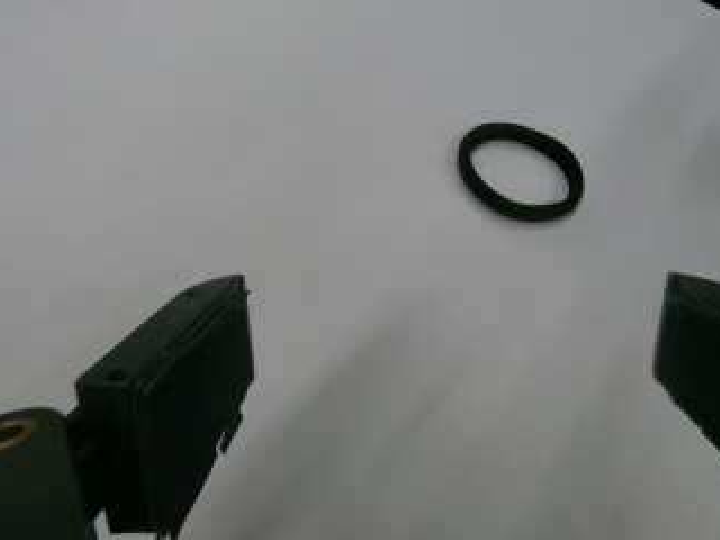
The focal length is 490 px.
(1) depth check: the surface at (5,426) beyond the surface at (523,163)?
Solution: nope
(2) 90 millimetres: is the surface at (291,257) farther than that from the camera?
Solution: yep
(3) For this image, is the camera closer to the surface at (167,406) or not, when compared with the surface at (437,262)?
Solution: yep
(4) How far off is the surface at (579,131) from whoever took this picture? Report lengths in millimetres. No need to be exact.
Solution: 198 millimetres
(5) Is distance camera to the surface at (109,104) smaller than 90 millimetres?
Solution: nope
